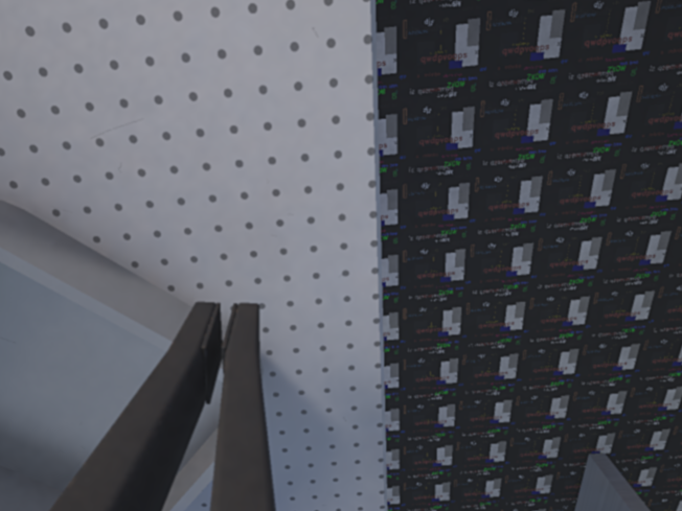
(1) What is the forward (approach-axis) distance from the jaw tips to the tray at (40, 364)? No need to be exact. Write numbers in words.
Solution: Three centimetres
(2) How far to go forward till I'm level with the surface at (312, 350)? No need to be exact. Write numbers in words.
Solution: Four centimetres
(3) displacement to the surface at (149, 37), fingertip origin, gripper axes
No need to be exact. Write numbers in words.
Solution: Left: three centimetres, then up: nine centimetres, then forward: four centimetres
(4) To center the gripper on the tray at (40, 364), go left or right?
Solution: Left
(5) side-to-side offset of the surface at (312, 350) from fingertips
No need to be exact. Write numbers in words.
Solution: Right: three centimetres
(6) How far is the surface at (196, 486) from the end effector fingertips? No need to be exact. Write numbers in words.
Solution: Nine centimetres
